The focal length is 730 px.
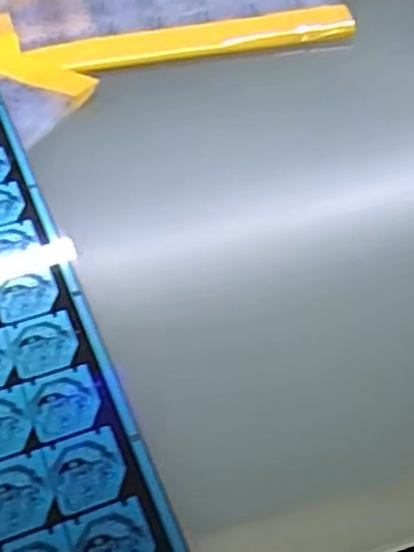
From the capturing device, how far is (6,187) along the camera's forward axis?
47.1cm

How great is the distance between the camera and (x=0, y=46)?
0.605 meters

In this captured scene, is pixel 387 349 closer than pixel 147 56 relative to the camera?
No

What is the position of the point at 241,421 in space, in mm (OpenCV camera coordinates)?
(49, 210, 1041)

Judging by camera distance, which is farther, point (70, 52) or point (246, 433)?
point (246, 433)

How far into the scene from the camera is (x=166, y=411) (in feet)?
3.406

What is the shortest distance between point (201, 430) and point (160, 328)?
0.588ft

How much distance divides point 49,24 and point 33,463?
40.3 centimetres

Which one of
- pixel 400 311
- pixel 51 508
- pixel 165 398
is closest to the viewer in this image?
pixel 51 508

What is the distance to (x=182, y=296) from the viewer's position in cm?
93.8

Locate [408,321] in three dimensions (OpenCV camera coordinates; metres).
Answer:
(0.264, 0.060, 0.943)

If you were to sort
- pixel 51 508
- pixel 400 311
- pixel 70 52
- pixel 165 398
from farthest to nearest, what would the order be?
pixel 165 398 → pixel 400 311 → pixel 70 52 → pixel 51 508

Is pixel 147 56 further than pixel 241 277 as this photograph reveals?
No

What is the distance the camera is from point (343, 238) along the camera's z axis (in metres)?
0.868

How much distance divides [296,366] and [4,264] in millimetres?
426

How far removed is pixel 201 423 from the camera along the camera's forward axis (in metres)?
1.045

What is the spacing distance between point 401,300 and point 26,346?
2.115ft

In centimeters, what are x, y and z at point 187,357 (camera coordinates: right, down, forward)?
(-2.6, 11.3, 99.9)

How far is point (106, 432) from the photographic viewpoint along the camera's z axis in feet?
1.124

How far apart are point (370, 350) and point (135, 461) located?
2.254 feet

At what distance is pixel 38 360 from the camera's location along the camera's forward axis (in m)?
0.374

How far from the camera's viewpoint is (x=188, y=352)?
3.263 feet
